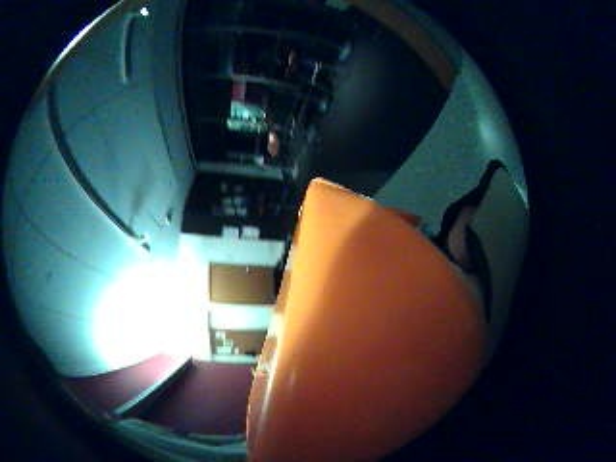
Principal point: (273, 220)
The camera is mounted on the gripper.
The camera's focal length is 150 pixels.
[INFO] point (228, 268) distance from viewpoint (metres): 3.42
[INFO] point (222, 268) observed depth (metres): 3.40
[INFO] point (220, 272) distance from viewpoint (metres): 3.37
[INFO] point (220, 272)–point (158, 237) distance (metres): 1.63
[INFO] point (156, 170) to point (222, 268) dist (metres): 2.55
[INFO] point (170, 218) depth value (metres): 2.75
